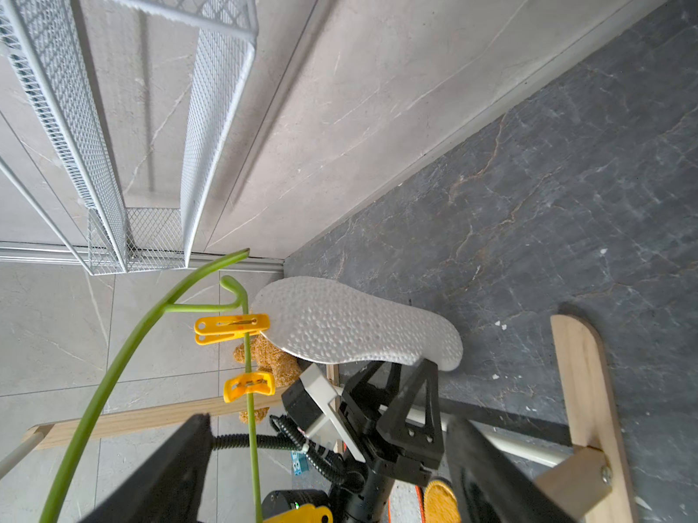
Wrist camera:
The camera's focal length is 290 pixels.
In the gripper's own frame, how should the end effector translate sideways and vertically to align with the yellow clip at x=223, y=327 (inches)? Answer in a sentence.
Aligning the claw with the yellow clip at x=223, y=327 in the end effector's frame takes 2.6 in left and 0.9 in down.
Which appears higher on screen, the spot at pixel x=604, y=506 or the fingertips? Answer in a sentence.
In the 2D image, the fingertips appear higher than the spot at pixel x=604, y=506.
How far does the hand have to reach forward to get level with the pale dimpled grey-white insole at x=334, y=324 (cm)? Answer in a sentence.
Only counting the approach direction, the pale dimpled grey-white insole at x=334, y=324 is forward of the fingertip plane by 12.2 cm.
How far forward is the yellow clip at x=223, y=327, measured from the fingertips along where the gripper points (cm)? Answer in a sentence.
For the fingertips to be even with the yellow clip at x=223, y=327, the arm must advance 7.8 cm.
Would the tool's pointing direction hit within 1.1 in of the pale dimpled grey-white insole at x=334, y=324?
no
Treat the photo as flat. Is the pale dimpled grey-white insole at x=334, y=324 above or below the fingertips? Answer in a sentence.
The pale dimpled grey-white insole at x=334, y=324 appears above the fingertips in the photo.
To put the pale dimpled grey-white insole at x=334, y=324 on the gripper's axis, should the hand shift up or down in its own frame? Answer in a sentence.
To aim directly at the pale dimpled grey-white insole at x=334, y=324, the end effector must shift, in its own frame, down.
